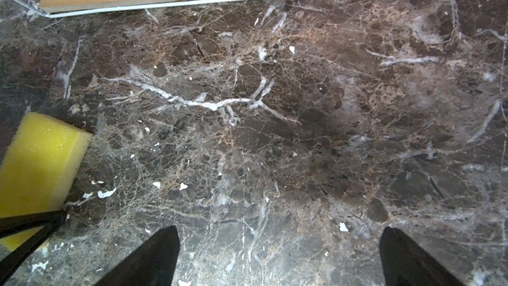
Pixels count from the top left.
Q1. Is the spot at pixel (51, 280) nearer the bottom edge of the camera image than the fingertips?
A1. Yes.

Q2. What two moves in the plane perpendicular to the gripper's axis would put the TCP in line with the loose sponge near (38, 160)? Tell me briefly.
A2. Go 0.239 m left and 0.041 m down.

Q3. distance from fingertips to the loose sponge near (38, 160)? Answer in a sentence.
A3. The loose sponge near (38, 160) is located 0.268 m from the end effector's fingertips.

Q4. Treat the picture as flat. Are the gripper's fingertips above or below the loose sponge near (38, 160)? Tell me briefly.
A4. In the picture, the gripper's fingertips are below the loose sponge near (38, 160).

